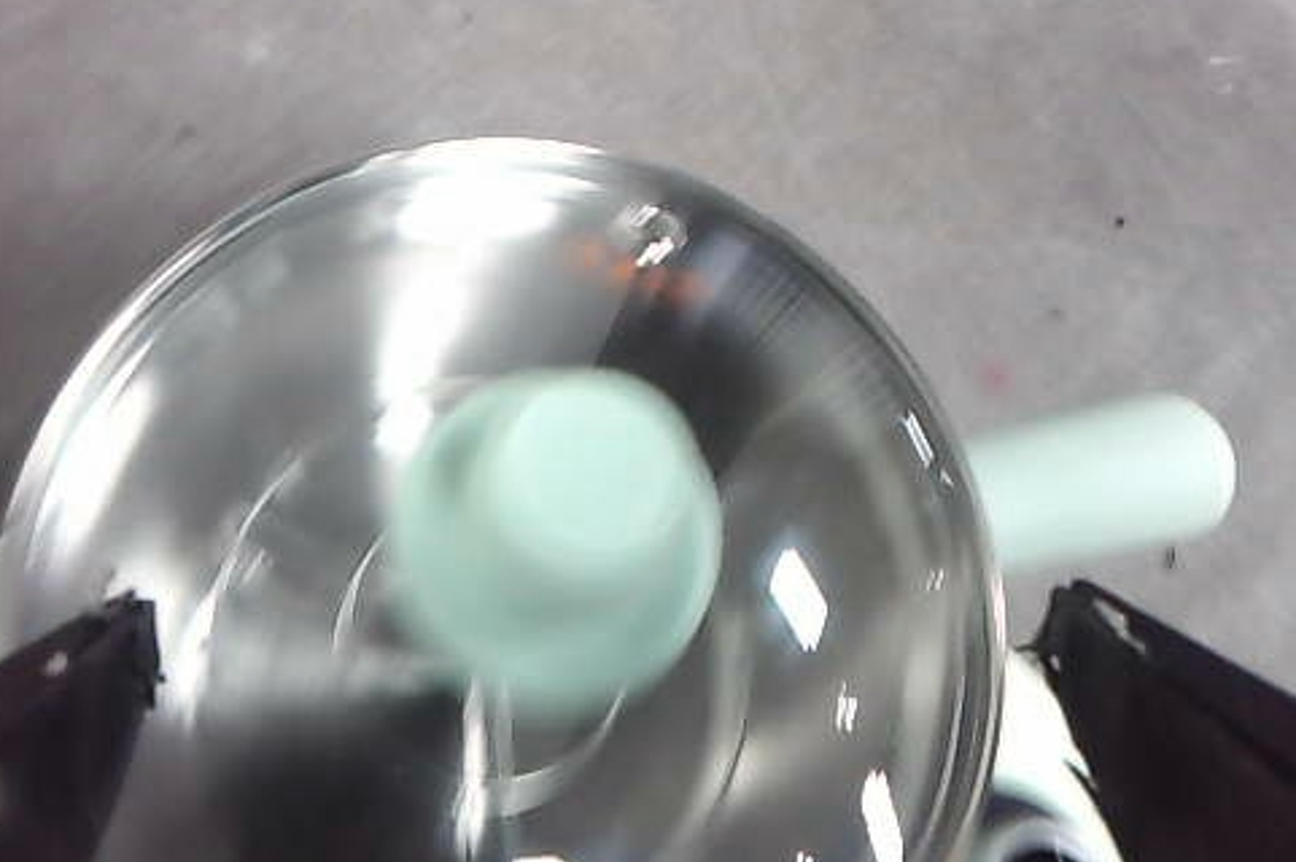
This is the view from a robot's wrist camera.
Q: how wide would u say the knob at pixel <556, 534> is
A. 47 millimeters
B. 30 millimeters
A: A
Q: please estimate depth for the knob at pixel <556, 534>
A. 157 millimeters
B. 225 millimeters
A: A
